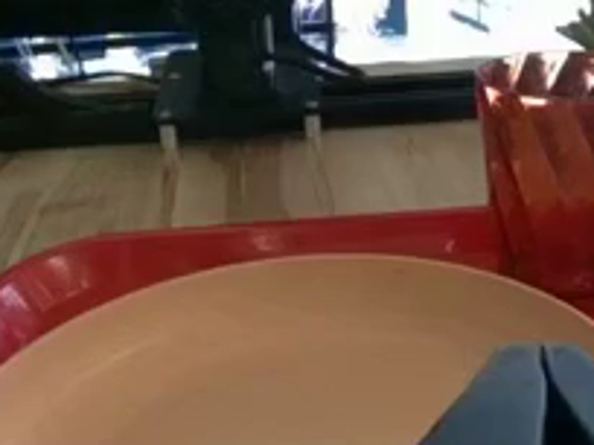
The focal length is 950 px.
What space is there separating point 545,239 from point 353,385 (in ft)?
0.433

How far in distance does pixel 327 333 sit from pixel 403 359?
0.038m

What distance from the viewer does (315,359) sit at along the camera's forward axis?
0.434 metres

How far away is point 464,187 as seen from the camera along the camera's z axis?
624mm

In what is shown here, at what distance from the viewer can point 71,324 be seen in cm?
40.6

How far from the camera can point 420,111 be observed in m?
0.759

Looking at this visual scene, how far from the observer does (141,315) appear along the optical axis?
1.398ft

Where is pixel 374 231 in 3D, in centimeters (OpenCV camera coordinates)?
(4.5, 0.5, 53.4)

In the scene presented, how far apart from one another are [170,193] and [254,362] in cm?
22.9

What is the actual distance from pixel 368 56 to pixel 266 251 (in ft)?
1.221

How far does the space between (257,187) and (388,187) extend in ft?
0.284

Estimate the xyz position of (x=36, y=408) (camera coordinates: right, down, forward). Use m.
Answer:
(-0.098, 0.072, 0.386)

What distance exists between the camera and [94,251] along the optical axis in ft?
1.711

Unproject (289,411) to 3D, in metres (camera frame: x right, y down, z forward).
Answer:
(-0.002, 0.078, 0.398)

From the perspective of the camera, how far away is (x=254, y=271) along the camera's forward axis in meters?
0.447

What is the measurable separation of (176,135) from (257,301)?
1.012ft

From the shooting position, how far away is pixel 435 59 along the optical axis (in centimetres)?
84.0

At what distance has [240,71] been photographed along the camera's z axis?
722 millimetres
